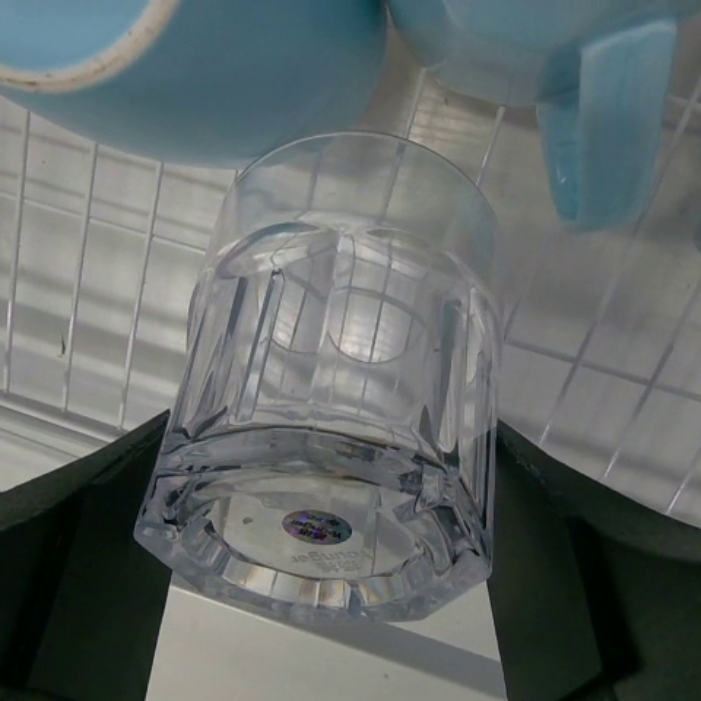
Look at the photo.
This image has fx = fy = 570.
the light blue mug at pixel (184, 81) horizontal offset from tool tip:
left: 0.025 metres
distance camera to the light blue mug at pixel (184, 81):
0.101 metres
